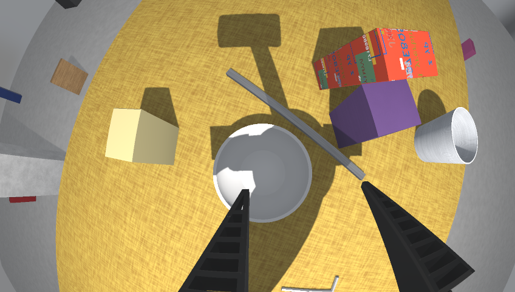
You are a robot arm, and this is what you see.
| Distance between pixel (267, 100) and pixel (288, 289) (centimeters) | 24.7 |
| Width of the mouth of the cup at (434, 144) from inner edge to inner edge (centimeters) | 6.9 |
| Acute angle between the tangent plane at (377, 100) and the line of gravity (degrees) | 90 |
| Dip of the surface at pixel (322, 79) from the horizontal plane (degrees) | 90 |
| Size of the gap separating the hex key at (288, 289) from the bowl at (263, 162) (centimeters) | 11.0 |
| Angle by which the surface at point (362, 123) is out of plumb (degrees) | 0 |
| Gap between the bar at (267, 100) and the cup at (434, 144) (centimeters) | 10.2 |
